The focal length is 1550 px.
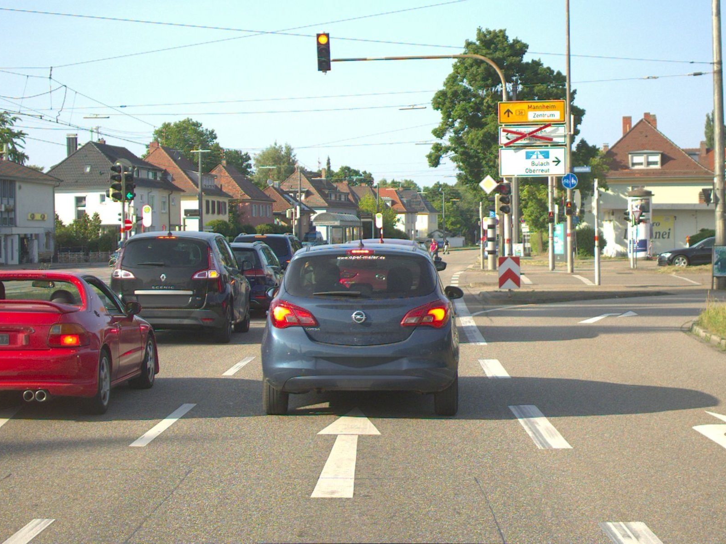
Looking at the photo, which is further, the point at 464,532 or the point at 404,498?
the point at 404,498

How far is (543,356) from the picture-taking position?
20.2m

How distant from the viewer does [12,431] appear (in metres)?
12.1

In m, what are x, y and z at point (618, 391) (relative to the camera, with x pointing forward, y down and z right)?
(15.70, 1.20, 2.58)

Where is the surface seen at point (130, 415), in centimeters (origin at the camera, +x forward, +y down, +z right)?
(1314, 121, -196)

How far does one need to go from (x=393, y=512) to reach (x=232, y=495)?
1.11 metres

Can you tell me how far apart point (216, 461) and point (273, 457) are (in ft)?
1.45

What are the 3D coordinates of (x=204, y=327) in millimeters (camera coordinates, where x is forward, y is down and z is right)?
(22957, 817, -2338)

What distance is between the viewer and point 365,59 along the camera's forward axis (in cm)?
4652

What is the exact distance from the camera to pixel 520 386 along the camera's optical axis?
16.3 metres

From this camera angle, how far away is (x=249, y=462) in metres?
10.8

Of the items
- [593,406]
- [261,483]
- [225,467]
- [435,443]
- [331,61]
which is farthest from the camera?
[331,61]

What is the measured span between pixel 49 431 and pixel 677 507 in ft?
17.6

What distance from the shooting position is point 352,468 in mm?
10274

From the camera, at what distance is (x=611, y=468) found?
10400mm

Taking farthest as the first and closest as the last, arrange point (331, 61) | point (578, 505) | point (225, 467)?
1. point (331, 61)
2. point (225, 467)
3. point (578, 505)

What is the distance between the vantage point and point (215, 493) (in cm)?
927

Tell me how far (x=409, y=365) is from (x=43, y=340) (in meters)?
2.98

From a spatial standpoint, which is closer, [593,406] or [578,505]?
[578,505]

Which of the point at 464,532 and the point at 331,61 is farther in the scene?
the point at 331,61

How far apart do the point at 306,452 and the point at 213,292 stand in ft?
36.7

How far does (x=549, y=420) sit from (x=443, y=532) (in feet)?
16.7

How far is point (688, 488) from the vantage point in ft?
31.6
